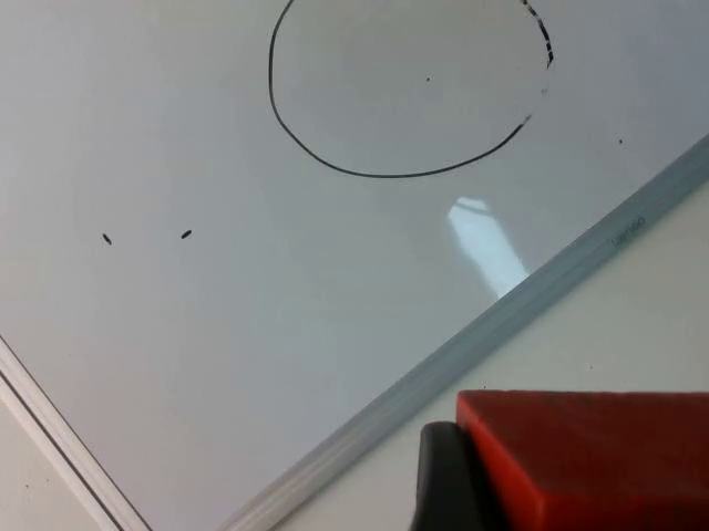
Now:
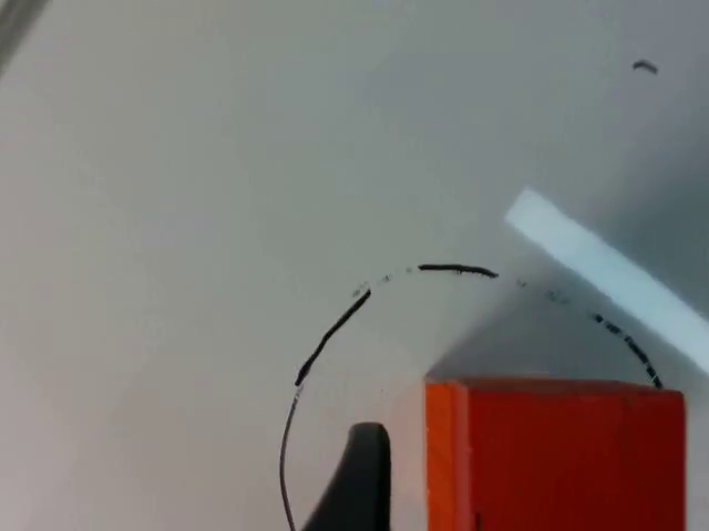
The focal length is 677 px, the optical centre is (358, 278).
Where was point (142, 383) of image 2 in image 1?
out of view
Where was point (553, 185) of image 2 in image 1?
out of view
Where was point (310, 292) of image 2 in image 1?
out of view
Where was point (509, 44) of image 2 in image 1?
out of view
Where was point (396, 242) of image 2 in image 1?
out of view
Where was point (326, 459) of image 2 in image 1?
[308, 43]
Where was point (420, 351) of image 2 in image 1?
out of view
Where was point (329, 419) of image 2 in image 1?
[319, 16]
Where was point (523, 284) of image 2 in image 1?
out of view
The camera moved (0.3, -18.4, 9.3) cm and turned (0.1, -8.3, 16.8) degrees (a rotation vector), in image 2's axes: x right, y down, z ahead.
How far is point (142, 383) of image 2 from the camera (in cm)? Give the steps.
In image 1: out of view, so can't triangulate
Depth by eye: about 26.8 cm
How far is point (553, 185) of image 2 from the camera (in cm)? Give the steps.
In image 1: out of view, so can't triangulate
Depth by eye: about 25.7 cm
